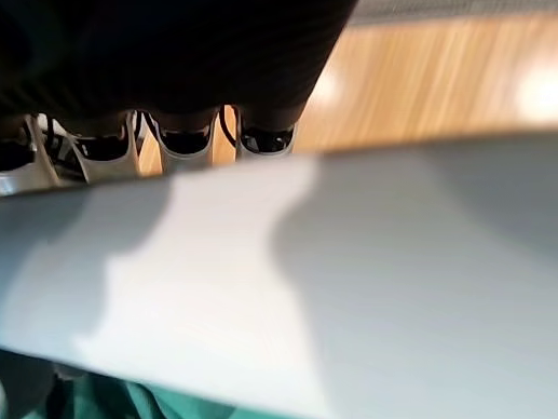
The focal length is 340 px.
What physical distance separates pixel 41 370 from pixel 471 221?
10.8cm

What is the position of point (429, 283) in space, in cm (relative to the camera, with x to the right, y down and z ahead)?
(2.2, 1.1, 5.4)

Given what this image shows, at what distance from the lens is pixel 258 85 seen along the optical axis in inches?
2.76

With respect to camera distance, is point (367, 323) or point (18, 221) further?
point (18, 221)

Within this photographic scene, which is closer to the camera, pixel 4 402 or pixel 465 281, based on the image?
pixel 465 281

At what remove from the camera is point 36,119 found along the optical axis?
0.09 metres

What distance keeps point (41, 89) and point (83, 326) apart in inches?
1.89

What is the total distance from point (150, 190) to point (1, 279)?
0.04 metres

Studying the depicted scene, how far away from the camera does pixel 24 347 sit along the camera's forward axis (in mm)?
74

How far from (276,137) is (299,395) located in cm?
6.8

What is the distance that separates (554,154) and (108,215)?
0.251 feet

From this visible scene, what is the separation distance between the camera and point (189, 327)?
0.208 feet

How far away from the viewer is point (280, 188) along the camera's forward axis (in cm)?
6.3

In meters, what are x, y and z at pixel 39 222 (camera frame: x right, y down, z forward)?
(-0.056, 0.003, 0.074)

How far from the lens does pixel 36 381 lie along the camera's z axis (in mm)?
87

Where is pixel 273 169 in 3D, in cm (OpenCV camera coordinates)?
(-0.1, -0.8, 6.4)

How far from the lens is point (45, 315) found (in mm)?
70

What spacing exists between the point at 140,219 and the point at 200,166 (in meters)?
0.06

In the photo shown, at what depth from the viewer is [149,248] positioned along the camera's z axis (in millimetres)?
66

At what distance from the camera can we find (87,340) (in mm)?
69
